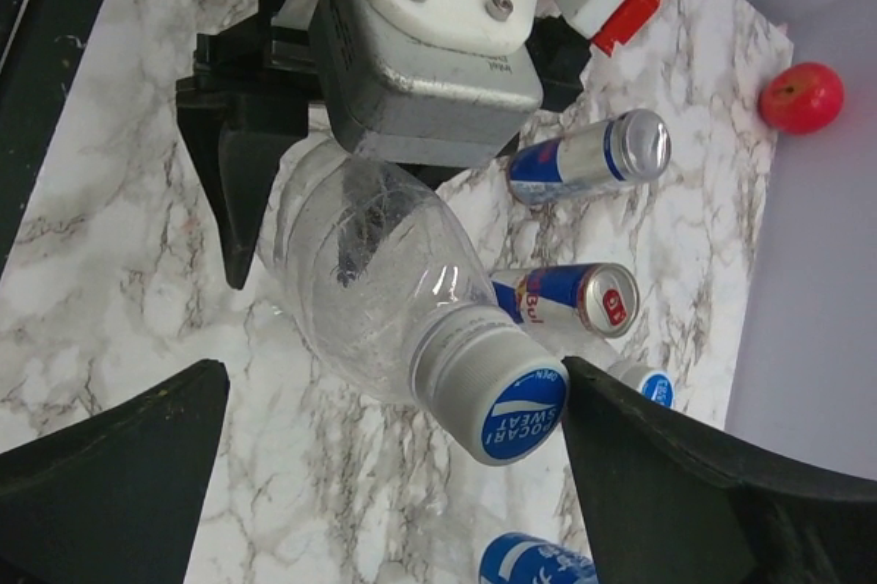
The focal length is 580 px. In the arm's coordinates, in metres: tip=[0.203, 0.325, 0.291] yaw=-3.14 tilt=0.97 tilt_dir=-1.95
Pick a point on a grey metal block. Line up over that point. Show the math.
Grey metal block: pixel (430, 59)
Going straight down, the gripper lands at: (388, 372)
Error right in the image ≈ -0.009 m, after correcting for the viewing angle (in raw pixels, the point is right of the landing spot)
Error up in the image ≈ 0.064 m
Image right, in the arm's axes = (cos(yaw), sin(yaw)) = (cos(-3.14), sin(-3.14)) = (-1.000, -0.002)
Image up, in the arm's axes = (-sin(yaw), cos(yaw)) = (0.002, -1.000)
Move = error right · image right + error up · image up = -0.009 · (-1.000, -0.002) + 0.064 · (0.002, -1.000) = (0.009, -0.064) m
New position = tip + move = (0.203, 0.325) + (0.009, -0.064) = (0.212, 0.261) m
Distance to move = √(0.009² + (-0.064)²) = 0.065 m
Lined up already (within 0.02 m)? 0.065 ≥ 0.02, so no
